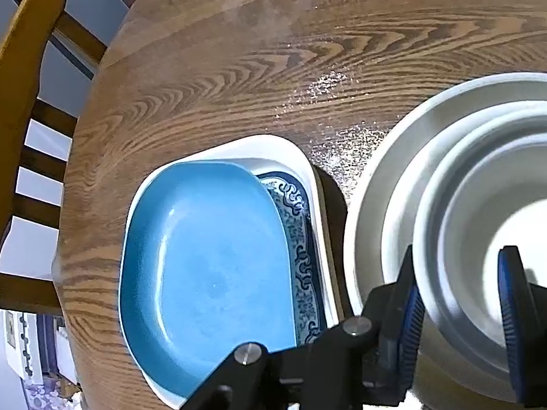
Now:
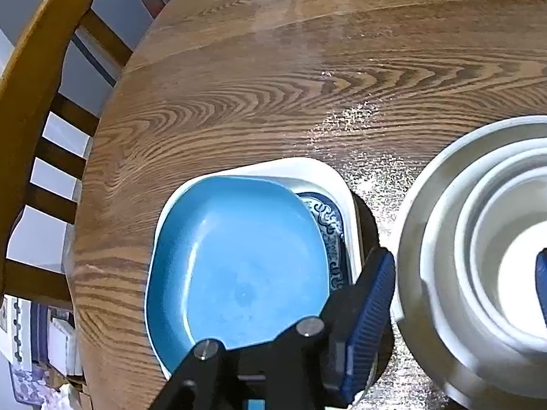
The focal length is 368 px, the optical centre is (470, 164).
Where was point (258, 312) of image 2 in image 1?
[231, 303]
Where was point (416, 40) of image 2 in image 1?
[385, 4]
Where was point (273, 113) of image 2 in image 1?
[240, 92]
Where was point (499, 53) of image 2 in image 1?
[474, 10]
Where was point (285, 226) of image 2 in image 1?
[249, 209]
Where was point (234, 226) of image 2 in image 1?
[201, 214]
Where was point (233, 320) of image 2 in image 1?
[207, 312]
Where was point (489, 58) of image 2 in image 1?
[463, 17]
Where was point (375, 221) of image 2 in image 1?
[344, 198]
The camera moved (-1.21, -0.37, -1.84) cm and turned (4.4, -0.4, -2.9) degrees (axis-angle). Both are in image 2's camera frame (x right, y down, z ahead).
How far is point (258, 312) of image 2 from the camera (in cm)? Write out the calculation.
Same point in image 1: (231, 303)
Lens distortion: too large to triangulate
Depth by eye ≈ 16.4 cm
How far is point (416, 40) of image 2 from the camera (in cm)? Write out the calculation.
Same point in image 1: (385, 4)
Lens distortion: too large to triangulate
Depth by eye ≈ 26.5 cm
